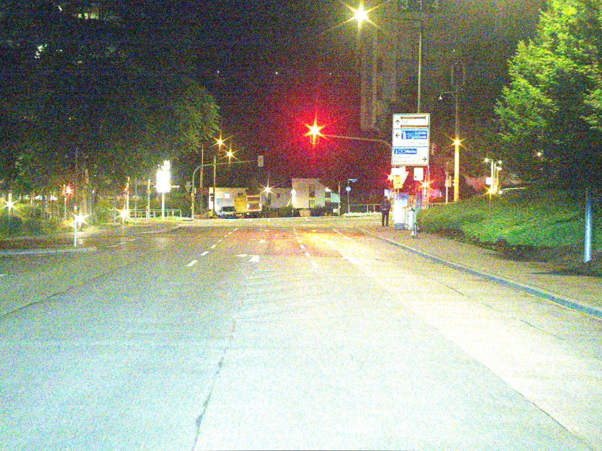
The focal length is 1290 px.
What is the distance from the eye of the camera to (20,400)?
9.51 metres

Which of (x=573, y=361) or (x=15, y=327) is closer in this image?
(x=573, y=361)

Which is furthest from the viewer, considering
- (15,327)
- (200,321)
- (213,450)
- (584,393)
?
(200,321)

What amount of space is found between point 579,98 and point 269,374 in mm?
18147

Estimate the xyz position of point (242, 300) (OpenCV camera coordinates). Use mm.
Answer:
(-880, 1118, 19288)

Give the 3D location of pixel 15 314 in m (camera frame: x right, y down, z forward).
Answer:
(-3.68, 1.14, 16.63)

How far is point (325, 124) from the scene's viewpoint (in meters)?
79.4

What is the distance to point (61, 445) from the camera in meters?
7.88

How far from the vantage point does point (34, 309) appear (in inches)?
678

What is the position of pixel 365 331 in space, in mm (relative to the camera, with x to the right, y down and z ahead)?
(750, 1238, 15125)

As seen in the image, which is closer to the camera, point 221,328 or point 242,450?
point 242,450

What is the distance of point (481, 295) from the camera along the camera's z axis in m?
21.5

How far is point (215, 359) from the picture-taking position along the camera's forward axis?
1219 centimetres

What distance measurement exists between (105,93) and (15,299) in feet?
127

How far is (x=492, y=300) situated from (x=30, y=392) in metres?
11.8

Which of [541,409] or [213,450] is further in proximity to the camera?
[541,409]

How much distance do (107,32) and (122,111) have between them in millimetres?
4299

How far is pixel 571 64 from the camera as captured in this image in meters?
27.5

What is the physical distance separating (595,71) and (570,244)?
9368 mm

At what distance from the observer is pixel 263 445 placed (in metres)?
8.01

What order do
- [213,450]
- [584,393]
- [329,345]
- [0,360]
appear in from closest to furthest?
[213,450], [584,393], [0,360], [329,345]

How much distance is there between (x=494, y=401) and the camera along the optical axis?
32.6 ft

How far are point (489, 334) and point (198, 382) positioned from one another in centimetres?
538
